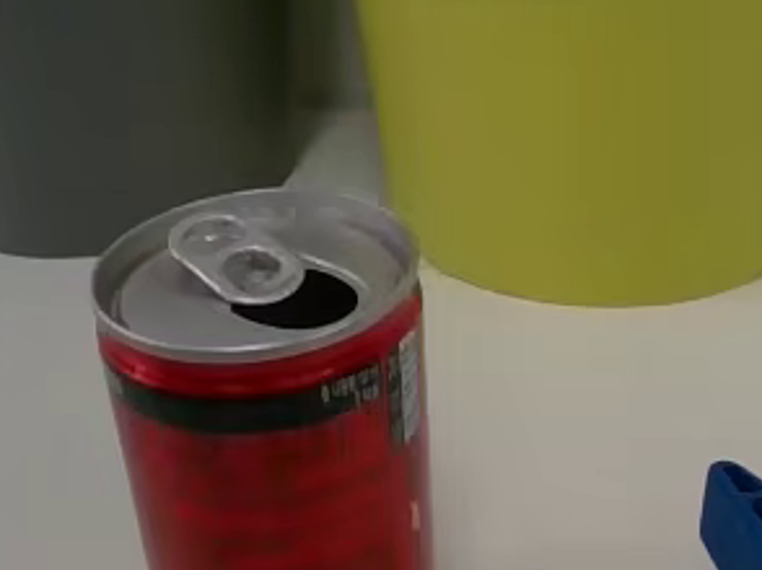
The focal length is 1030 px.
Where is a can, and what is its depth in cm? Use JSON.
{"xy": [265, 493], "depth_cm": 14.8}
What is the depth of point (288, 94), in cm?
45.0
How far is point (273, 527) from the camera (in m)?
0.151
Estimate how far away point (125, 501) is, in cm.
26.8
